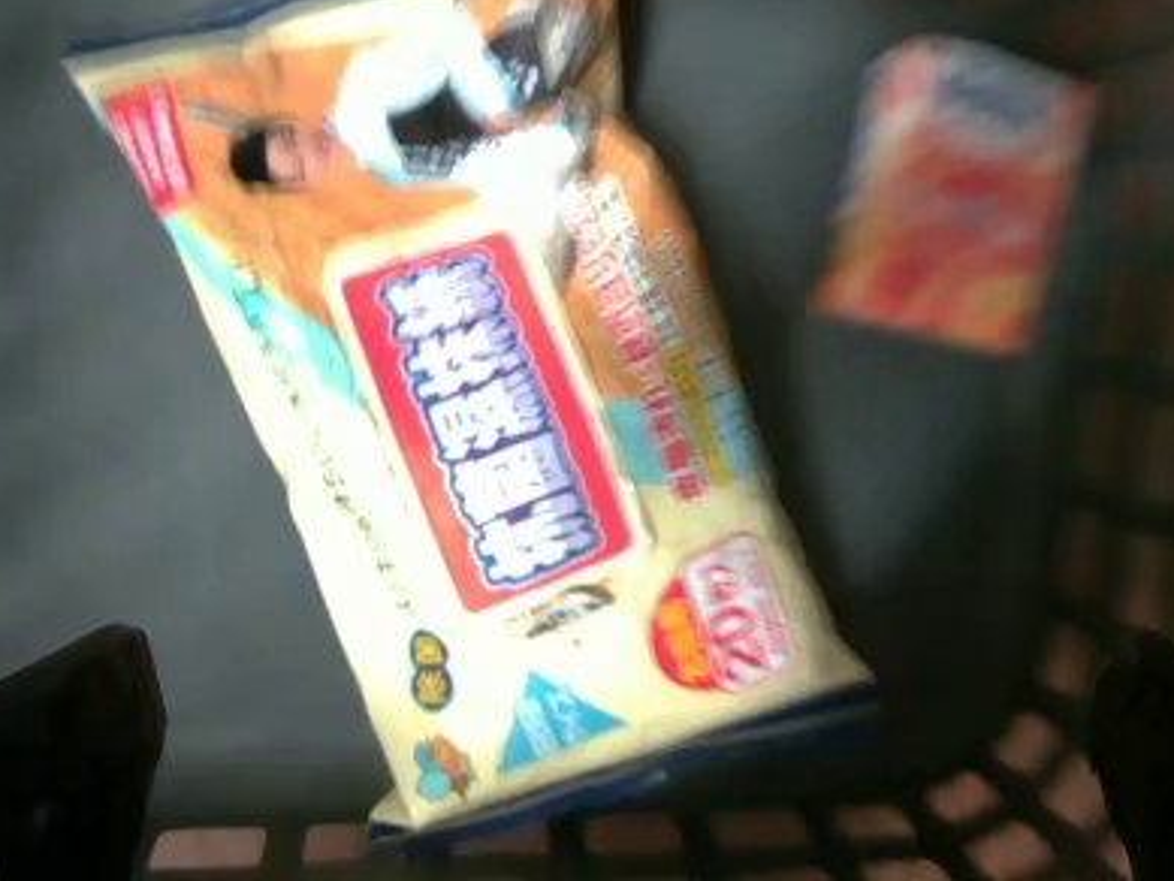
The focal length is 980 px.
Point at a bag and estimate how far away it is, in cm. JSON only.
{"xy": [402, 176], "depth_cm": 22.8}
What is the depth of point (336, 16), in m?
0.226
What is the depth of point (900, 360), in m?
0.269
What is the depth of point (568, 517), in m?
0.222
